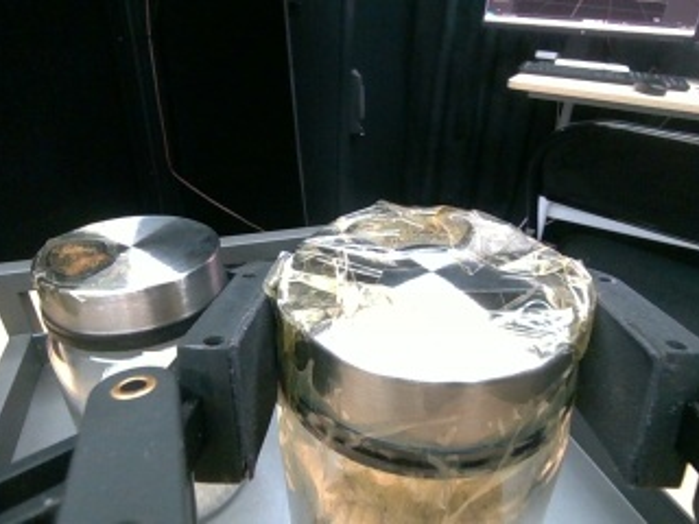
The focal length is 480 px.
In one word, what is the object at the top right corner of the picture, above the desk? Monitor
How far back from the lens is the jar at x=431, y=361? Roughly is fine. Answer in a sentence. The camera is separated from the jar at x=431, y=361 by 7 centimeters.
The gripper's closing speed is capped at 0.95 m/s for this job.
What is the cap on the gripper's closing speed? The gripper's closing speed is capped at 0.95 m/s.
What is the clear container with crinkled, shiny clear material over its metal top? It is a jar with a metal lid.
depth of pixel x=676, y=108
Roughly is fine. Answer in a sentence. From the lens, pixel x=676, y=108 is about 118 centimeters away.
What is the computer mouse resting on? The computer mouse is resting on the light-coloured desk.
